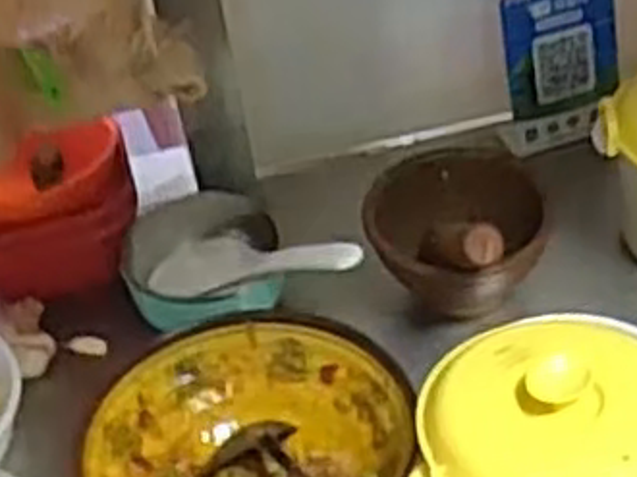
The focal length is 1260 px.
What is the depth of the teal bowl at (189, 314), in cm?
101.5
